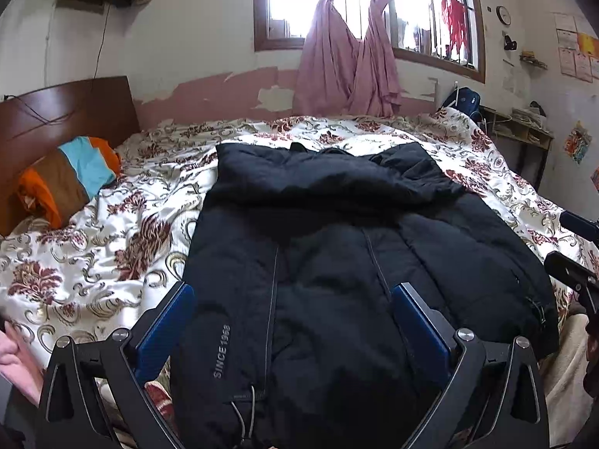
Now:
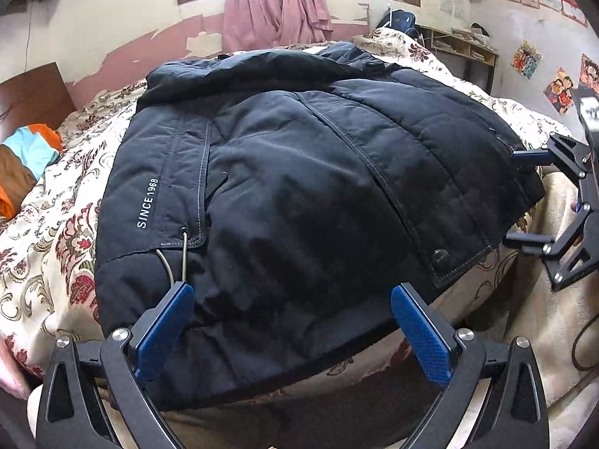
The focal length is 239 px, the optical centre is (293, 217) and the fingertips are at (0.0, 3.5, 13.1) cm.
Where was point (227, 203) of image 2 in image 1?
[291, 376]
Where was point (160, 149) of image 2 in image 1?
[232, 284]
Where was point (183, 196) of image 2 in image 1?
[253, 350]
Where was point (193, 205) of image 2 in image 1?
[261, 363]
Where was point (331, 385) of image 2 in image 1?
out of view
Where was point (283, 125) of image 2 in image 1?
[348, 291]
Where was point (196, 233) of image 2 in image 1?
[262, 388]
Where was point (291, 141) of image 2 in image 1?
[352, 318]
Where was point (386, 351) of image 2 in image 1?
out of view
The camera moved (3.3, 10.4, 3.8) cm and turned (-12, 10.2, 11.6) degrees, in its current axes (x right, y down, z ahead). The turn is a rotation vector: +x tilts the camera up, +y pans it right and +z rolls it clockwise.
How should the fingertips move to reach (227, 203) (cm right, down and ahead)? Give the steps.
In image 1: (291, 376)
Lens distortion: too large to triangulate
Estimated depth ~ 15.3 cm
Right of the camera = (x - centre x) * depth / focal length = (227 - 293) * 15.3 / 239 = -4.2 cm
Down from the camera = (y - centre y) * depth / focal length = (203 - 217) * 15.3 / 239 = -0.9 cm
Offset = (right, down, depth) - fingertips = (-4.2, -0.9, 15.3) - (0.0, 3.5, 13.1) = (-4.2, -4.4, 2.2) cm
Would closing now pinch that exact spot? no
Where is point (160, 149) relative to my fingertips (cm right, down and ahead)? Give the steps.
In image 1: (232, 284)
Lens distortion: too large to triangulate
Estimated depth ~ 20.3 cm
Right of the camera ~ -13.0 cm
Down from the camera ~ -6.6 cm
Offset = (right, down, depth) - fingertips = (-13.0, -6.6, 20.3) - (0.0, 3.5, 13.1) = (-13.0, -10.1, 7.2) cm
Would closing now pinch that exact spot? no
